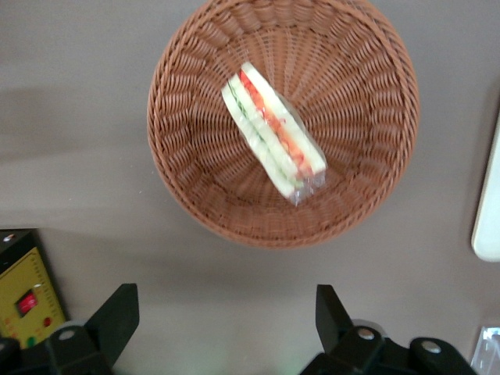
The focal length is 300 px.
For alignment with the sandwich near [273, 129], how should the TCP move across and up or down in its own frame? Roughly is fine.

Shift 3 cm right and 9 cm up.

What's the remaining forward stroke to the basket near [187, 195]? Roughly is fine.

21 cm from the fingertips.

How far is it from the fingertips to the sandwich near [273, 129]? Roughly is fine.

17 cm away.

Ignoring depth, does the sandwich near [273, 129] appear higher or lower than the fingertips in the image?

In the image, the sandwich near [273, 129] appears higher than the fingertips.

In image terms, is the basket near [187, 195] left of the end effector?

yes

